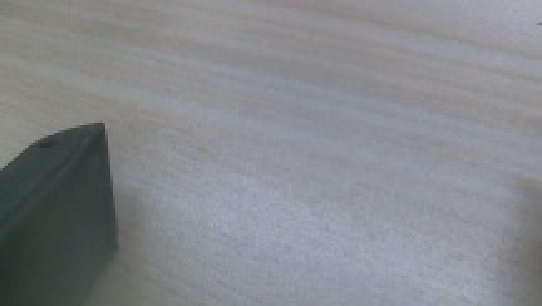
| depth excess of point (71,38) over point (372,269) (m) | 0.023 |
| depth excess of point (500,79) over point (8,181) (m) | 0.048 |
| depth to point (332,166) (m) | 0.112 |
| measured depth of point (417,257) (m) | 0.104 |
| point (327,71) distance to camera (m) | 0.122 |
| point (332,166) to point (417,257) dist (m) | 0.024 |
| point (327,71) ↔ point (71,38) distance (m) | 0.060 |
